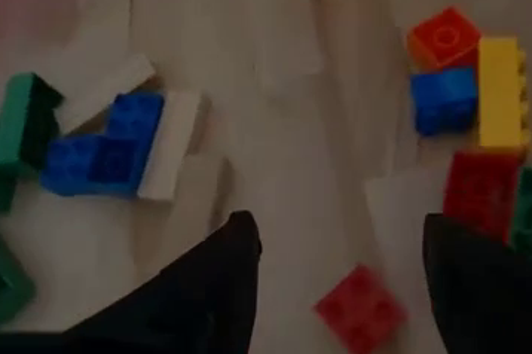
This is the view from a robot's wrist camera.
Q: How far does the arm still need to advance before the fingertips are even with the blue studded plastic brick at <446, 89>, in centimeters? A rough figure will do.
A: 15 cm more.
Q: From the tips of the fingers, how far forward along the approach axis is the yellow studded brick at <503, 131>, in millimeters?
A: Roughly 128 mm.
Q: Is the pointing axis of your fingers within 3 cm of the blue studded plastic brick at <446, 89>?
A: no
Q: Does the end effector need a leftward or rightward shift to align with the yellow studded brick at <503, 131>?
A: The yellow studded brick at <503, 131>? right.
